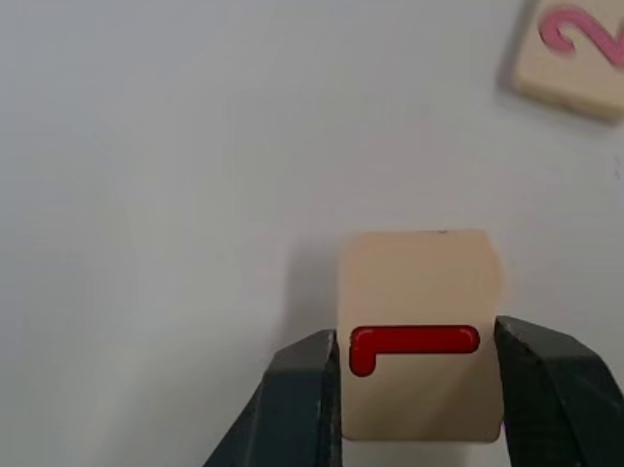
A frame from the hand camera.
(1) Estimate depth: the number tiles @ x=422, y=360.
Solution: I'd say 10 cm.
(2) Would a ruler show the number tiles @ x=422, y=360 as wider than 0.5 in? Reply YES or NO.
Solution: YES
